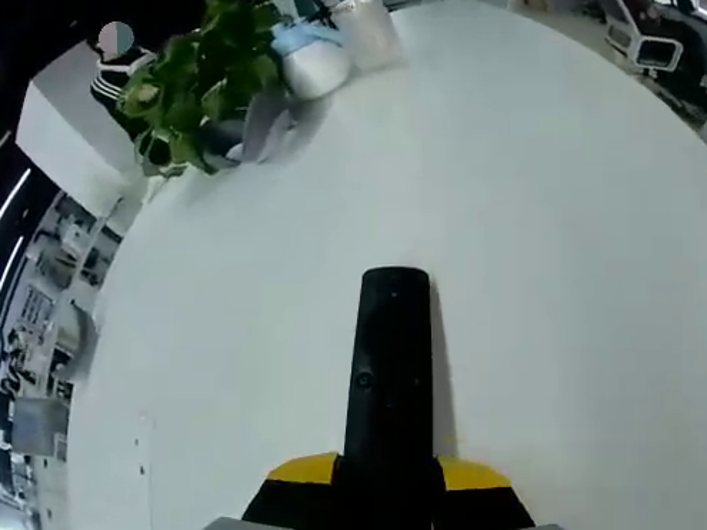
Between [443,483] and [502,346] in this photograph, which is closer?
[443,483]

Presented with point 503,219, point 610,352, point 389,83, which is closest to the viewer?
point 610,352

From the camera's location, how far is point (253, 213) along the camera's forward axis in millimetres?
309

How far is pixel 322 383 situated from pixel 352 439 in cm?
6.9

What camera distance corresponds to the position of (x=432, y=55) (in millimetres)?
377

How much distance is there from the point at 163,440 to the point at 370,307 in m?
0.261

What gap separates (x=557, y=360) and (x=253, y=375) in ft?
0.640

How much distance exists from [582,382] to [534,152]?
0.564 feet

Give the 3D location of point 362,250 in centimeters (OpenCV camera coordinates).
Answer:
(0.6, -1.0, 21.1)

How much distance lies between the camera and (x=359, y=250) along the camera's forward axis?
0.695ft

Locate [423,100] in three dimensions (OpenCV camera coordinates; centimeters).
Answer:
(7.3, -18.8, 29.8)

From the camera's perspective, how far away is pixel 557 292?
0.134m

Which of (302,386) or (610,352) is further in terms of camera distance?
(302,386)

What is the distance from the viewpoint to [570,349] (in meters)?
0.116

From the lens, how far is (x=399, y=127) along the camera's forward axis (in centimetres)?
28.4

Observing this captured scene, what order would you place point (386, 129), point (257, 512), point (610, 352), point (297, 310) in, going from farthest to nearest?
point (386, 129), point (297, 310), point (610, 352), point (257, 512)

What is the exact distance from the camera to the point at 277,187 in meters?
0.314

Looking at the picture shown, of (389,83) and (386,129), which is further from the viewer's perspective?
(389,83)

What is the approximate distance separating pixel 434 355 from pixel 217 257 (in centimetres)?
24.7

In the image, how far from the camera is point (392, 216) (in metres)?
0.216

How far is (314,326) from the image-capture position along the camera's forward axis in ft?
0.642

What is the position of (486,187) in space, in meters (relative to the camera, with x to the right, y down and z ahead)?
(0.092, -0.057, 0.194)

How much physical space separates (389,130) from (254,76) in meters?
0.242
